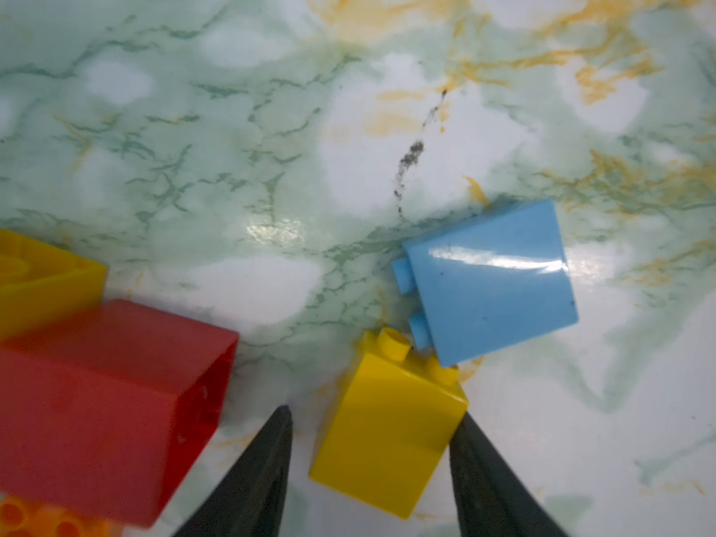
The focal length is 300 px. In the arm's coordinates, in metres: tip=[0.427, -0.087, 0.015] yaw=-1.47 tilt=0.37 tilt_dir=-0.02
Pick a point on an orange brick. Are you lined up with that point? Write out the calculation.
Orange brick: pixel (38, 520)
Going straight down, the gripper lands at: (364, 422)
Offset right in the image: about -0.096 m
Offset up in the image: about -0.021 m
Image right, in the arm's axes = (cos(yaw), sin(yaw)) = (cos(-1.47), sin(-1.47)) = (0.101, -0.995)
Image up, in the arm's axes = (-sin(yaw), cos(yaw)) = (0.995, 0.101)
Move = offset right * image right + offset up * image up = -0.096 * (0.101, -0.995) + (-0.021) * (0.995, 0.101) = (-0.031, 0.093) m
Target = tip + move = (0.427, -0.087) + (-0.031, 0.093) = (0.396, 0.006) m
Distance to move = sqrt((-0.031)^2 + 0.093^2) = 0.098 m
Lined up (within 0.02 m)? 0.098 >= 0.02, so no
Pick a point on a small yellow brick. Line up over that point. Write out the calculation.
Small yellow brick: pixel (385, 432)
Going straight down, the gripper lands at: (364, 422)
Offset right in the image: about 0.005 m
Offset up in the image: about 0.008 m, after correcting for the viewing angle (in raw pixels, the point is below the landing spot)
Image right, in the arm's axes = (cos(yaw), sin(yaw)) = (cos(-1.47), sin(-1.47)) = (0.101, -0.995)
Image up, in the arm's axes = (-sin(yaw), cos(yaw)) = (0.995, 0.101)
Move = offset right * image right + offset up * image up = 0.005 * (0.101, -0.995) + 0.008 * (0.995, 0.101) = (0.008, -0.004) m
Target = tip + move = (0.427, -0.087) + (0.008, -0.004) = (0.435, -0.091) m
Distance to move = sqrt(0.008^2 + (-0.004)^2) = 0.009 m
Already lined up (within 0.02 m)? 0.009 < 0.02, so yes
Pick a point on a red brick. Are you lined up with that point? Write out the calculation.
Red brick: pixel (103, 403)
Going straight down, the gripper lands at: (364, 422)
Offset right in the image: about -0.059 m
Offset up in the image: about 0.022 m
Image right, in the arm's axes = (cos(yaw), sin(yaw)) = (cos(-1.47), sin(-1.47)) = (0.101, -0.995)
Image up, in the arm's axes = (-sin(yaw), cos(yaw)) = (0.995, 0.101)
Move = offset right * image right + offset up * image up = -0.059 * (0.101, -0.995) + 0.022 * (0.995, 0.101) = (0.016, 0.061) m
Target = tip + move = (0.427, -0.087) + (0.016, 0.061) = (0.443, -0.026) m
Distance to move = sqrt(0.016^2 + 0.061^2) = 0.063 m
Lined up (within 0.02 m)? 0.063 >= 0.02, so no
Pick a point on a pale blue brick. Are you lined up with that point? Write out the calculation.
Pale blue brick: pixel (487, 283)
Going straight down, the gripper lands at: (364, 422)
Offset right in the image: about 0.031 m
Offset up in the image: about 0.044 m
Image right, in the arm's axes = (cos(yaw), sin(yaw)) = (cos(-1.47), sin(-1.47)) = (0.101, -0.995)
Image up, in the arm's axes = (-sin(yaw), cos(yaw)) = (0.995, 0.101)
Move = offset right * image right + offset up * image up = 0.031 * (0.101, -0.995) + 0.044 * (0.995, 0.101) = (0.047, -0.026) m
Target = tip + move = (0.427, -0.087) + (0.047, -0.026) = (0.474, -0.113) m
Distance to move = sqrt(0.047^2 + (-0.026)^2) = 0.054 m
Lined up (within 0.02 m)? 0.054 >= 0.02, so no
